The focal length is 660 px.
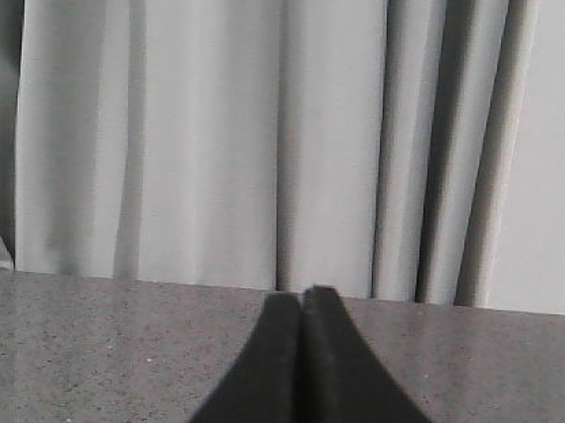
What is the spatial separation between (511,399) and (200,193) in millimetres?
376

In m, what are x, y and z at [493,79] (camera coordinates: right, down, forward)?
(0.226, -0.141, 0.699)

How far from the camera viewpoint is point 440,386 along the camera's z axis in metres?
0.608

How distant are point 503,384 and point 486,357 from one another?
0.047m

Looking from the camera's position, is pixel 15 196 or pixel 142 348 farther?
pixel 15 196

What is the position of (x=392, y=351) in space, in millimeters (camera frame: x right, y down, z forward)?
(108, 136, 661)

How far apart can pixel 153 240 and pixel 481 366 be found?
0.389 meters

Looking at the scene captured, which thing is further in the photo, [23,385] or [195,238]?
[195,238]

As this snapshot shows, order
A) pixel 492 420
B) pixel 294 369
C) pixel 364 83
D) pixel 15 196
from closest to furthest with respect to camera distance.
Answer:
pixel 294 369 → pixel 492 420 → pixel 364 83 → pixel 15 196

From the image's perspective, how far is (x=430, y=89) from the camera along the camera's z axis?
70.1 cm

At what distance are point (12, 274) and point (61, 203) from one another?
0.093 m

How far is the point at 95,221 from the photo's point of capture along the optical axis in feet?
2.552

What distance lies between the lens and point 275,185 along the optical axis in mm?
752

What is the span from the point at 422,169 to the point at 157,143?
302mm

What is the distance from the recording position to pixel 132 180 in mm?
774

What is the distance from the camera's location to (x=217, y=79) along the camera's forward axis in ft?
2.292

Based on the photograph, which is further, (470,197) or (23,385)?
(470,197)

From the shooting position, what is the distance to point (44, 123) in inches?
28.19

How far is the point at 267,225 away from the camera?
758 mm

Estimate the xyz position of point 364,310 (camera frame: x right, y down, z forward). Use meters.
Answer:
(0.090, 0.109, 0.742)

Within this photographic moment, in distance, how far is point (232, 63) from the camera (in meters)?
0.692

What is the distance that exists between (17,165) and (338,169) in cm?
34.6

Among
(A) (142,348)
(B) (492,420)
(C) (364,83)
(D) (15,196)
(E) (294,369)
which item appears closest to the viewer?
(E) (294,369)
